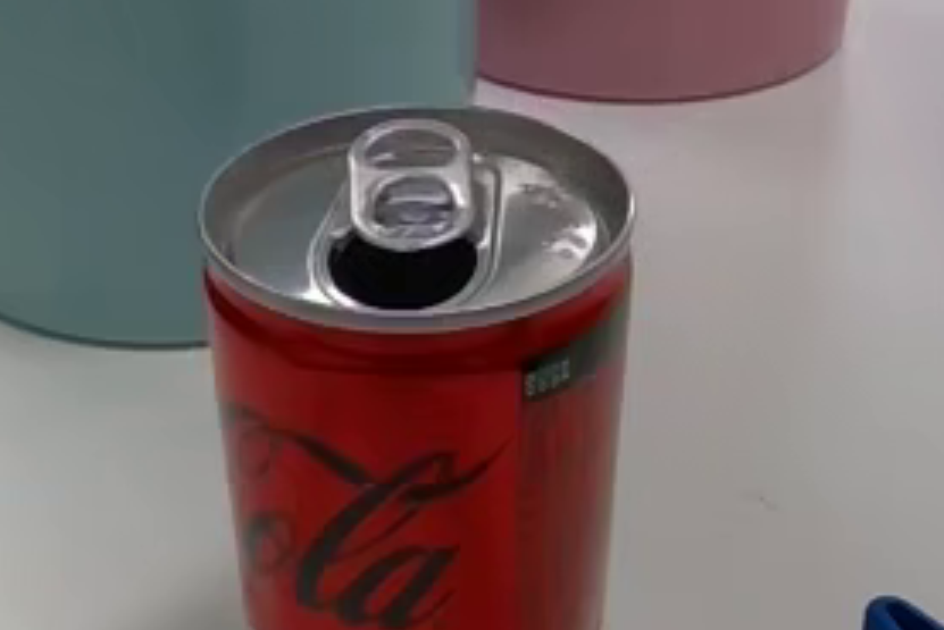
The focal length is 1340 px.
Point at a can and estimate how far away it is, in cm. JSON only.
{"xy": [417, 498], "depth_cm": 15.3}
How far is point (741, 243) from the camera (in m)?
0.351
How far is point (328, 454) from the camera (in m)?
0.152
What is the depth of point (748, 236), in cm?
35.3
